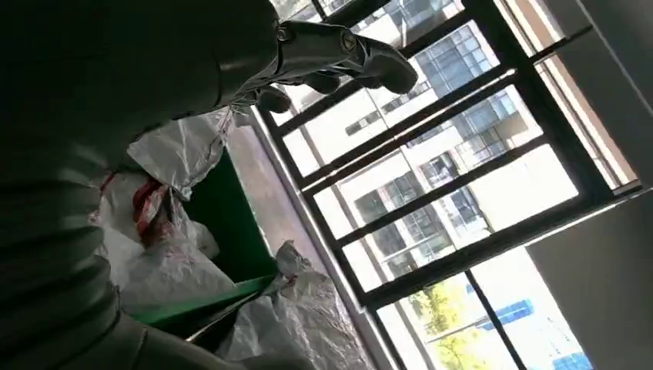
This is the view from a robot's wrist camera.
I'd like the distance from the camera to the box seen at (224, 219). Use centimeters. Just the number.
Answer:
57
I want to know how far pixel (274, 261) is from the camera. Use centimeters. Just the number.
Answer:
55
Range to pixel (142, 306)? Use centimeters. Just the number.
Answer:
26
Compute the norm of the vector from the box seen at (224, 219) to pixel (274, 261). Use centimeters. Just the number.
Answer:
11
